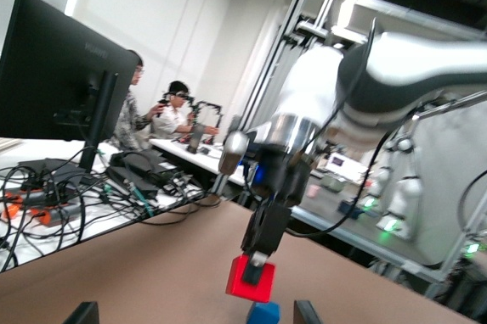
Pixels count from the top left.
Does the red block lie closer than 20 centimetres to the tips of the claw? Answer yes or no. no
